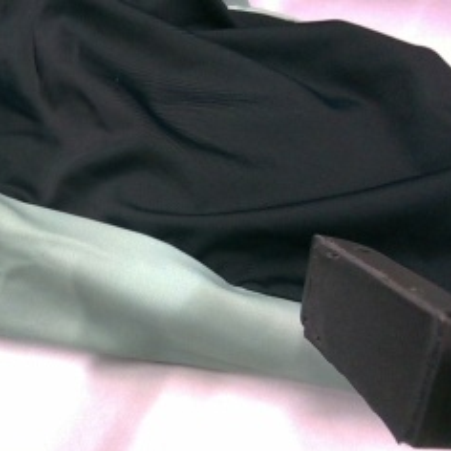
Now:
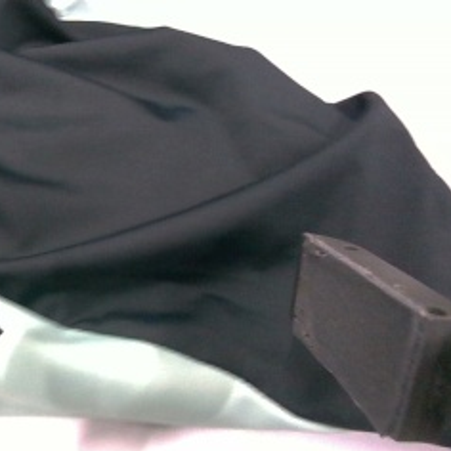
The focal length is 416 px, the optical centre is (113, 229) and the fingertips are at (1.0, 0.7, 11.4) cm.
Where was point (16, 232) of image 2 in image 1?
[194, 191]
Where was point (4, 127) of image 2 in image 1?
[180, 98]
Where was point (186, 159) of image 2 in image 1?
[352, 147]
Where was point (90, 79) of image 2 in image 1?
[264, 63]
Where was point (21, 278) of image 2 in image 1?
[199, 233]
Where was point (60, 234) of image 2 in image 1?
[232, 199]
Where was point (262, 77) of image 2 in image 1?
[438, 78]
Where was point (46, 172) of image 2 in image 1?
[221, 143]
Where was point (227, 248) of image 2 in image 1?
[400, 231]
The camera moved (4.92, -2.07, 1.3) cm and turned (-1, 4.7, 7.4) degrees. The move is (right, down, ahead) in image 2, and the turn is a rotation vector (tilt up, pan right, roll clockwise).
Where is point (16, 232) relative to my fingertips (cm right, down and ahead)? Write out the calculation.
In image 1: (194, 191)
Lens distortion: small
With the camera's turn undone = (194, 191) rotated by (1, -4.7, -7.4) degrees = (153, 176)
Disparity in x = 153 - 16 = 137 px
Pixels from centre = 153 - 113 = 40 px
Depth = (focal length * move right - pixels from centre * move ahead) / disparity = (416 * 4.92 - 40 * 1.3) / 137 = (2046.72 - 52) / 137 = 1994.72 / 137 = 14.6 cm
Right of the camera = (x - centre x) * depth / focal length = (16 - 113) * 14.6 / 416 = -3.4 cm
Down from the camera = (y - centre y) * depth / focal length = (232 - 229) * 14.6 / 416 = 0.1 cm
From the fingertips = (right, down, depth) - fingertips = (-3.4, 0.1, 14.6) - (1.0, 0.7, 11.4) = (-4.4, -0.6, 3.2) cm
Is that point where the fingertips would close? no
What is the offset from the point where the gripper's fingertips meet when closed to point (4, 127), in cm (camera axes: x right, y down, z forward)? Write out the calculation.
In image 1: (180, 98)
Lens distortion: small
With the camera's turn undone = (180, 98) rotated by (1, -4.7, -7.4) degrees = (128, 86)
Disparity in x = 128 - 4 = 124 px
Pixels from centre = 128 - 113 = 15 px
Depth = (focal length * move right - pixels from centre * move ahead) / disparity = (416 * 4.92 - 15 * 1.3) / 124 = (2046.72 - 19.5) / 124 = 2027.22 / 124 = 16.3 cm
Right of the camera = (x - centre x) * depth / focal length = (4 - 113) * 16.3 / 416 = -4.3 cm
Down from the camera = (y - centre y) * depth / focal length = (127 - 229) * 16.3 / 416 = -4.0 cm
From the fingertips = (right, down, depth) - fingertips = (-4.3, -4.0, 16.3) - (1.0, 0.7, 11.4) = (-5.3, -4.7, 4.9) cm
Is that point where the fingertips would close? no
